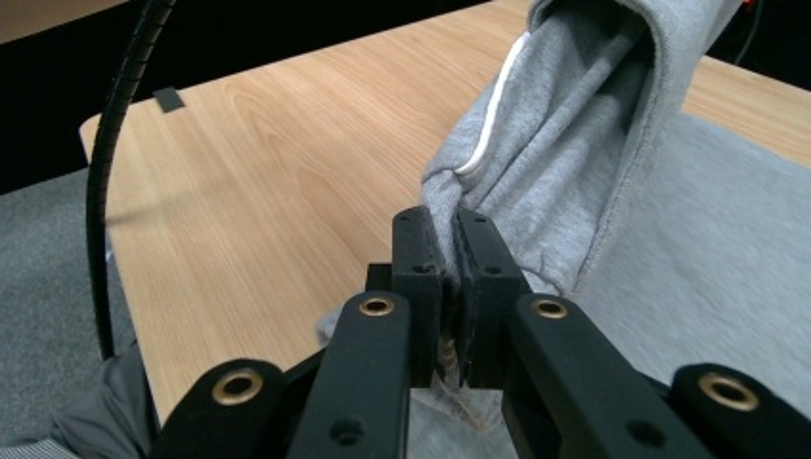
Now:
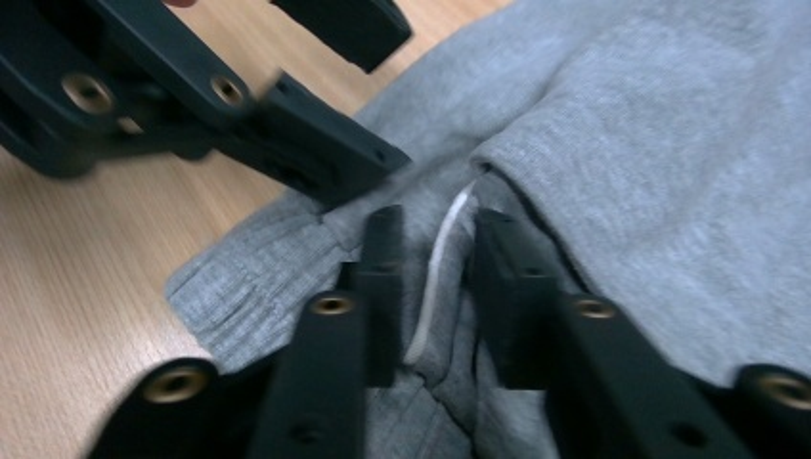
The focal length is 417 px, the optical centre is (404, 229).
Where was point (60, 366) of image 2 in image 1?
hidden
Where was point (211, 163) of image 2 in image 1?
[336, 286]
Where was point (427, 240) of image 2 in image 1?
hidden
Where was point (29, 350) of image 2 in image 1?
hidden
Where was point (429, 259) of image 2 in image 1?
hidden
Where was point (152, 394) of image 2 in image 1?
on the gripper
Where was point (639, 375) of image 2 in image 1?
on the gripper
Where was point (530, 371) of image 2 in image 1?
on the gripper
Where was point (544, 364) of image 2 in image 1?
on the gripper
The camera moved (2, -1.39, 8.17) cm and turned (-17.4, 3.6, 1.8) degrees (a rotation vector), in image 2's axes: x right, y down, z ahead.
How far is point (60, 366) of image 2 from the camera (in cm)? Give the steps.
In image 1: hidden, so can't triangulate
Depth by eye ≈ 13.0 cm
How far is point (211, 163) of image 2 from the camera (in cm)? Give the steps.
In image 1: (336, 286)
Lens distortion: small
Without the rotation = (336, 286) rotated by (17.4, -3.6, -1.8) degrees = (308, 161)
Parallax in x = 308 - 211 = 97 px
Pixels from centre = 308 - 404 = -96 px
Depth = (focal length × move right - pixels from centre × move ahead) / parallax = (417 × 2 - (-96) × 8.17) / 97 = (834 - (-784.32)) / 97 = 1618.32 / 97 = 16.7 cm
